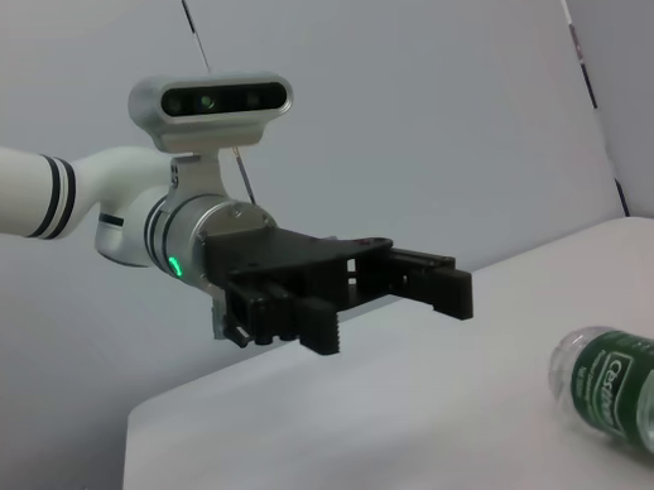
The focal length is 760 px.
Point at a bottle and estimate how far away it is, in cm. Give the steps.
Position in the image: (610, 383)
Edges: (600, 326), (600, 432)
Span in pixels = 432 - 326 = 106 px
Actual span ≈ 6.1 cm
Depth = focal length · actual span / span in pixels = 760 · 6.1 / 106 = 43.7 cm
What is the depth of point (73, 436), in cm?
83.0
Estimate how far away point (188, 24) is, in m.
0.821
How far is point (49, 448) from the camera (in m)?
0.827
